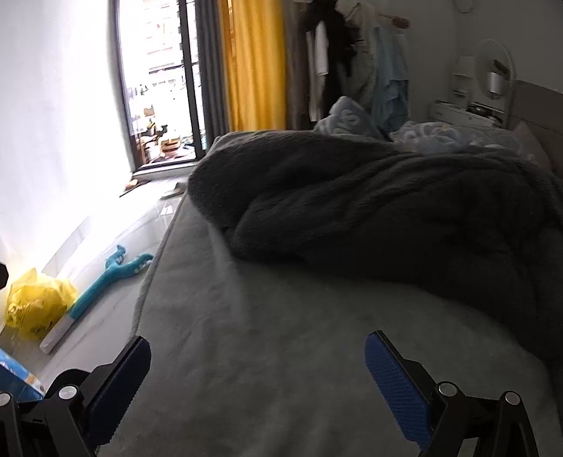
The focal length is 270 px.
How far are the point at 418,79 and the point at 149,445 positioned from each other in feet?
8.657

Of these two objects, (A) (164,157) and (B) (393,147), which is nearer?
(B) (393,147)

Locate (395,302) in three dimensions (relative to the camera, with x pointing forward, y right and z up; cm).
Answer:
(29.3, 13.9, -8.6)

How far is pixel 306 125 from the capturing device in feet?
6.065

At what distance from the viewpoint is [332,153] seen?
364 millimetres

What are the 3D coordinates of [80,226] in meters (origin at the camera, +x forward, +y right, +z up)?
(1.257, -1.177, 0.046)

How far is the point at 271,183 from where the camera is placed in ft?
1.115

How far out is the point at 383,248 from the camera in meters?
0.288

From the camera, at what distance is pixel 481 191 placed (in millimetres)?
272

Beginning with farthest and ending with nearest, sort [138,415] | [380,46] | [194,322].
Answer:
1. [380,46]
2. [194,322]
3. [138,415]

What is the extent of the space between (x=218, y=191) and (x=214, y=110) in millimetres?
1642

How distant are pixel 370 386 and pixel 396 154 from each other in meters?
0.341

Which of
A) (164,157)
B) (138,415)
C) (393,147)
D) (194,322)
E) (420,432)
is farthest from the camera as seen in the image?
(164,157)

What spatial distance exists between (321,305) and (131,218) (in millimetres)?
1541

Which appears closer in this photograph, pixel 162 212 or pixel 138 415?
pixel 138 415

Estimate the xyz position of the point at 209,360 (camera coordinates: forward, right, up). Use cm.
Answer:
(21.0, -6.2, -11.6)

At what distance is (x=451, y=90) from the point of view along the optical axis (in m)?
1.881

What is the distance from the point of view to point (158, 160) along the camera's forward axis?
2474 millimetres

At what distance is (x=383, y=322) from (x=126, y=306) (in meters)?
0.915

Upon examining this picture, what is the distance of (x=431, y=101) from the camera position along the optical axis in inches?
77.21

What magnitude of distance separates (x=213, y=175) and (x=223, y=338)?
0.732 feet

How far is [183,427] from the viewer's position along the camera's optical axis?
151mm

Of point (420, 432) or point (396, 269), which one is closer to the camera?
point (420, 432)
